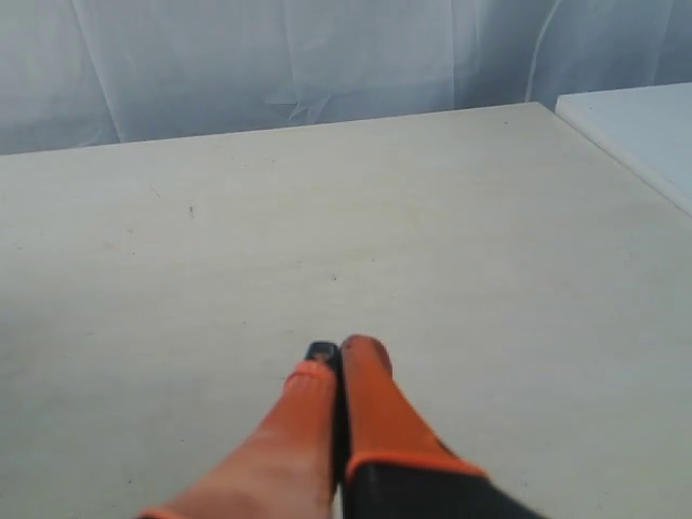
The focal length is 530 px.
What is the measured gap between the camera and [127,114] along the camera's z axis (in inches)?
28.64

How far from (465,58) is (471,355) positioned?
0.50 meters

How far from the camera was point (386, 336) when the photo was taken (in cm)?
37.4

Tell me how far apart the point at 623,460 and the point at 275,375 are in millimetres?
207

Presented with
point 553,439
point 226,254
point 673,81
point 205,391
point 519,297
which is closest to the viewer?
point 553,439

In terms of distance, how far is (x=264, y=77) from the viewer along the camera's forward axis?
715 mm

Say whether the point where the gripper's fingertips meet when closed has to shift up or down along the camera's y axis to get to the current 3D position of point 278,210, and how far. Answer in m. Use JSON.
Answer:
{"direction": "up", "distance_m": 0.058}

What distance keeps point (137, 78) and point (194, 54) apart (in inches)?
3.22

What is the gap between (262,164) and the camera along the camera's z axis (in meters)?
0.60

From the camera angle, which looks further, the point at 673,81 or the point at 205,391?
the point at 673,81

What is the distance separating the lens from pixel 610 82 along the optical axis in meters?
0.78

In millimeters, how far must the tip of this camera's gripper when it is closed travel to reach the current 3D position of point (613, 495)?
232

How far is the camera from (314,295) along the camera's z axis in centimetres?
41.4

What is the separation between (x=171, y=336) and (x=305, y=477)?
0.34m

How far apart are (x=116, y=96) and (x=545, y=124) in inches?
21.69

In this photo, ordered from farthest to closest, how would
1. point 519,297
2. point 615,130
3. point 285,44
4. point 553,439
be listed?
1. point 285,44
2. point 615,130
3. point 519,297
4. point 553,439

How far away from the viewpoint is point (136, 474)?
0.983ft

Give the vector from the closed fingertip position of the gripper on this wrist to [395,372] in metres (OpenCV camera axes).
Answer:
(0.034, 0.056, 0.228)

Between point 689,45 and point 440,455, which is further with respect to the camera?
point 689,45

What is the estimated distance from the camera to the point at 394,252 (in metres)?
0.45

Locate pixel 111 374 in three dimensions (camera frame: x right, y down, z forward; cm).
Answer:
(-15.5, 9.2, 35.9)

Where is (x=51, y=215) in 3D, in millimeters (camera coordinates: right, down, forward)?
(-289, -21, 531)

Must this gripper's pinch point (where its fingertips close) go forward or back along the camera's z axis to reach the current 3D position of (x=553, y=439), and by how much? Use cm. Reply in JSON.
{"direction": "forward", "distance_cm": 18.4}

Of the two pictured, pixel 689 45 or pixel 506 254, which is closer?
pixel 506 254

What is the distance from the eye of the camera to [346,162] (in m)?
0.59

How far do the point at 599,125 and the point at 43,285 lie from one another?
0.59 meters

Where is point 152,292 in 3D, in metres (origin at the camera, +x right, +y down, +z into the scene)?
(-0.153, 0.044, 0.427)
